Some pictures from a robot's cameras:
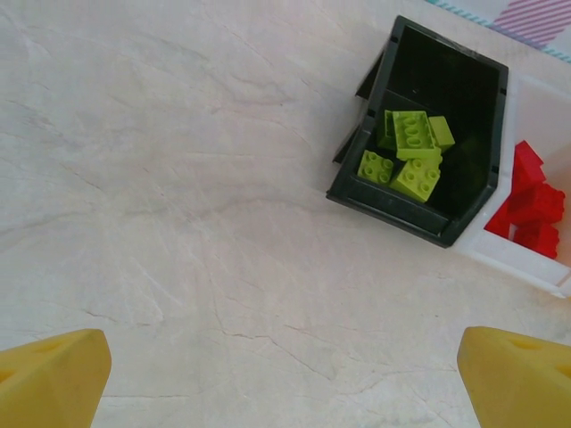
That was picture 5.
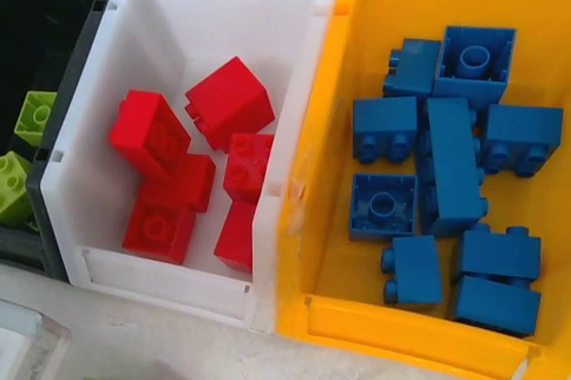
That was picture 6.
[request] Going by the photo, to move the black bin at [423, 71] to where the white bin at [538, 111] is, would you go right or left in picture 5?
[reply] Right
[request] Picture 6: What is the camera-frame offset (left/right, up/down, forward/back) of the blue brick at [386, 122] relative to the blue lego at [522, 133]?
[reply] 58 mm to the left, then 10 mm up, then 18 mm forward
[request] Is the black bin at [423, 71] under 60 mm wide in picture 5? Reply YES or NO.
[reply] NO
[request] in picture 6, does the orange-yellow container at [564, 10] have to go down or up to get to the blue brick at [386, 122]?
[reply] Down
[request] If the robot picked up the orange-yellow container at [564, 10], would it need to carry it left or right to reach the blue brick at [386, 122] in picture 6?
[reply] Left
